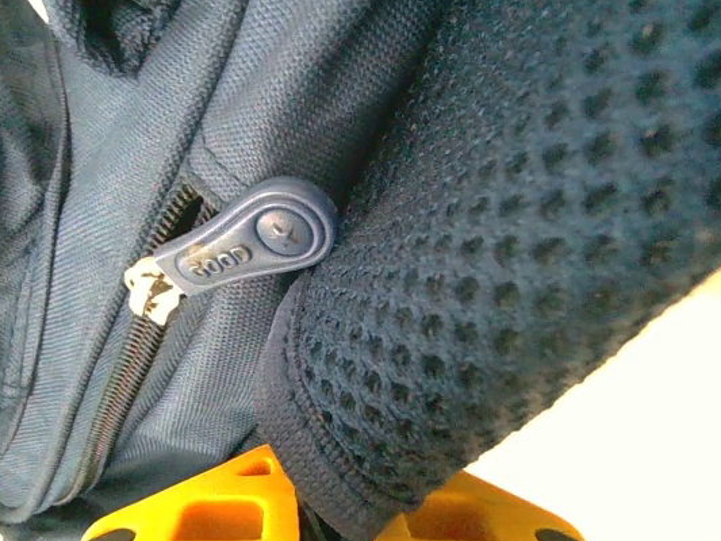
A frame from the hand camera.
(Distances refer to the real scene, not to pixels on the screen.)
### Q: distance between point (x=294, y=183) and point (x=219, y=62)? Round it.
0.02 metres

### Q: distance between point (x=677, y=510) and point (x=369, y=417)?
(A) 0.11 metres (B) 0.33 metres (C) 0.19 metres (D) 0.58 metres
A

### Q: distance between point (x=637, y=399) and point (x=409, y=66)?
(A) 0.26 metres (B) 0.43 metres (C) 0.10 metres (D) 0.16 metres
C

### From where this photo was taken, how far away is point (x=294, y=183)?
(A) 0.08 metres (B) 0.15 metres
A

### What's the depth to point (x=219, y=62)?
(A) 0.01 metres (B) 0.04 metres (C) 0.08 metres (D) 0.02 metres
C

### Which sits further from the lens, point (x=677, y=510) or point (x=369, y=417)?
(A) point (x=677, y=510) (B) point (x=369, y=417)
A

